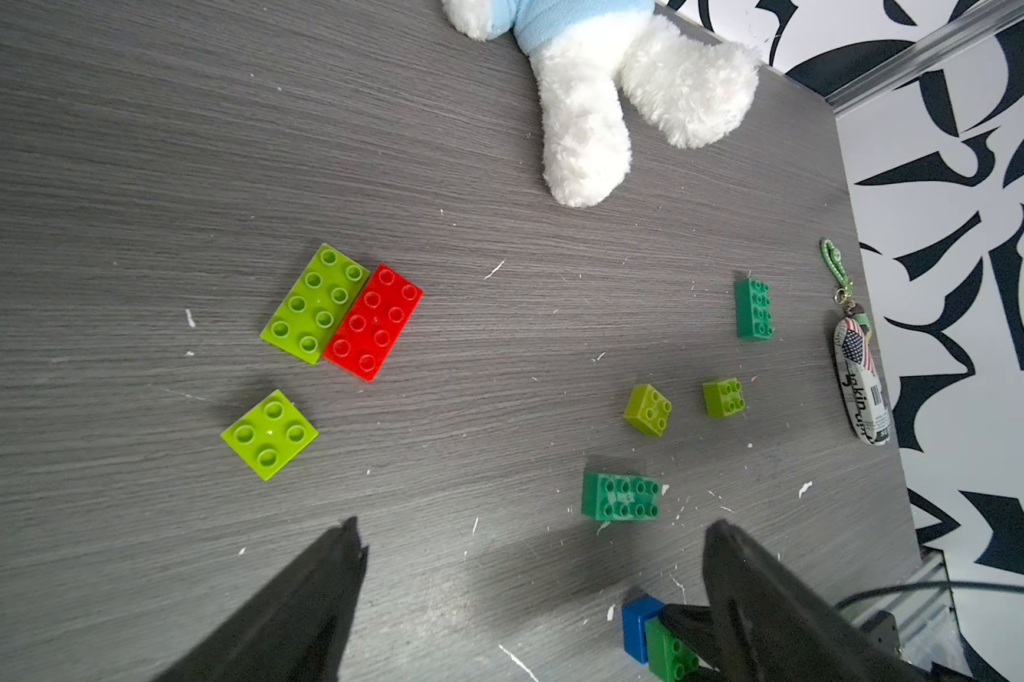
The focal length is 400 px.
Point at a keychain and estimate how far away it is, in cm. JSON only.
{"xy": [859, 380], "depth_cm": 52.8}
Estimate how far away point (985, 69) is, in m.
0.582
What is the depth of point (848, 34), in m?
0.606
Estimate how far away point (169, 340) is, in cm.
20.7
